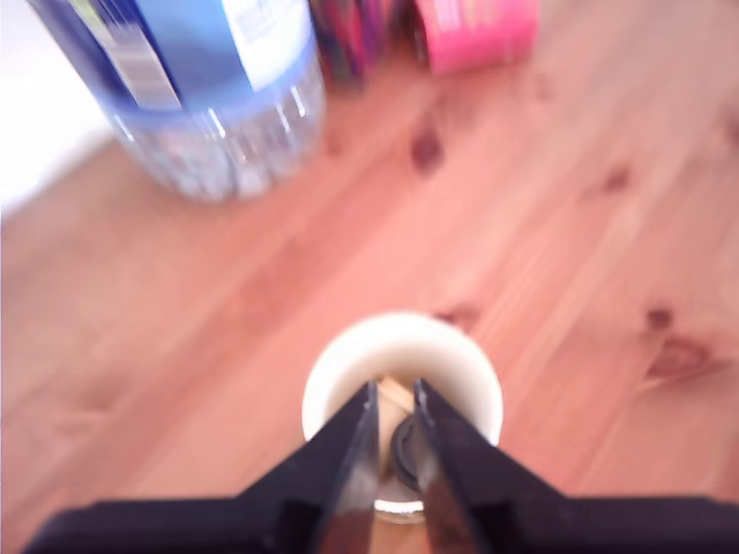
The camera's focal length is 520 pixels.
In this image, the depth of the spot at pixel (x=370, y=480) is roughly 4.1 inches.
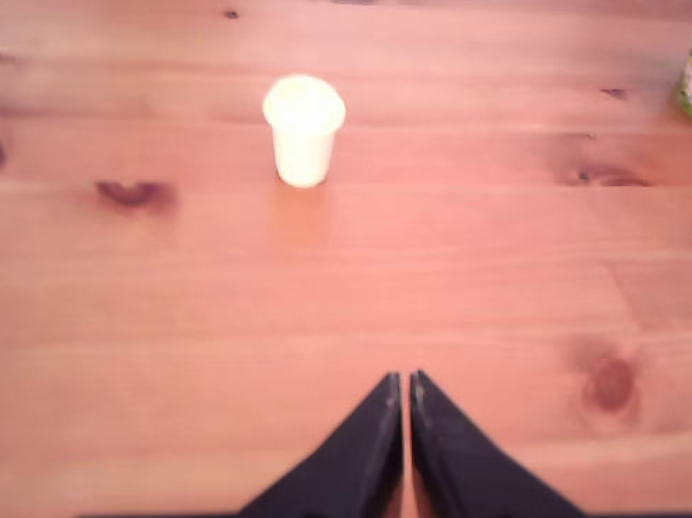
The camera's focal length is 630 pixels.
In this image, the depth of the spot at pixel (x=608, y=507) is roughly 8.4 inches.
